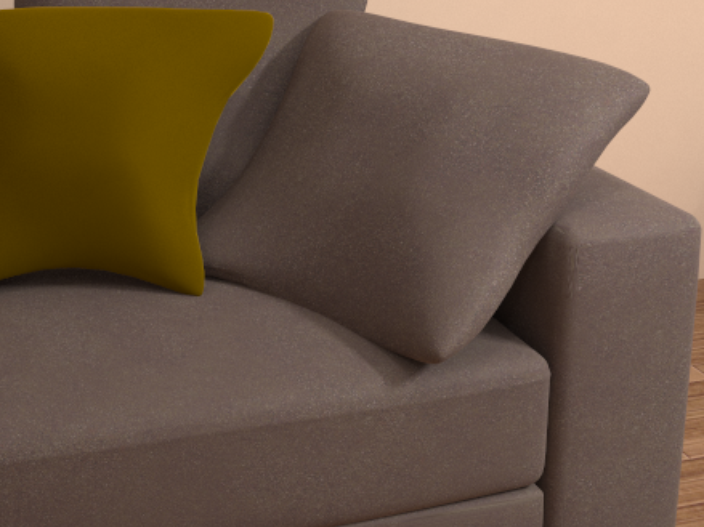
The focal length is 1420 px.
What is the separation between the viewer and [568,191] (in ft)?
7.74

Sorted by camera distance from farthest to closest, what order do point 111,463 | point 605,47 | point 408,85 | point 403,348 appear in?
point 605,47 → point 408,85 → point 403,348 → point 111,463

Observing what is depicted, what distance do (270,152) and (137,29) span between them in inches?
13.3

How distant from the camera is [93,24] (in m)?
2.62

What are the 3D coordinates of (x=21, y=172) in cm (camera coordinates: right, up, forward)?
(-59, 16, 249)

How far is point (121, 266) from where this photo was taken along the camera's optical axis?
2.52 meters

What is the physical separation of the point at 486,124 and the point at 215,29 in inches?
21.6

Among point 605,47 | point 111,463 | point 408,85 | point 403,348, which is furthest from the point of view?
point 605,47

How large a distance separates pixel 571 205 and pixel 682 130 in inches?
68.8

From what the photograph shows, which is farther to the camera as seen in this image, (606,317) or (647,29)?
(647,29)

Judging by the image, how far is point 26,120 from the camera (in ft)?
8.19

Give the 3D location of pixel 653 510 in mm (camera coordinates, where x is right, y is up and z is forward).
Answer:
(522, -430, 2558)

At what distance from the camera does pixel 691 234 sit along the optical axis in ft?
7.87

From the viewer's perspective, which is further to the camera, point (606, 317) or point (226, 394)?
point (606, 317)

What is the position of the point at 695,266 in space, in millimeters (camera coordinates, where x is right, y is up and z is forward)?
(563, -4, 2421)

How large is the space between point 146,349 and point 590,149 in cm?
80

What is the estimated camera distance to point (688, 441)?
10.8ft

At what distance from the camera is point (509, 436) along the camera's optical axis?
239 centimetres

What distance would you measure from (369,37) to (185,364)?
0.75m

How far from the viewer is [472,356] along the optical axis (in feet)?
7.78

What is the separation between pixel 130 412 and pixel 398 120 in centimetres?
71

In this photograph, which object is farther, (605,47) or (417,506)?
(605,47)

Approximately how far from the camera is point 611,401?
2.45 meters
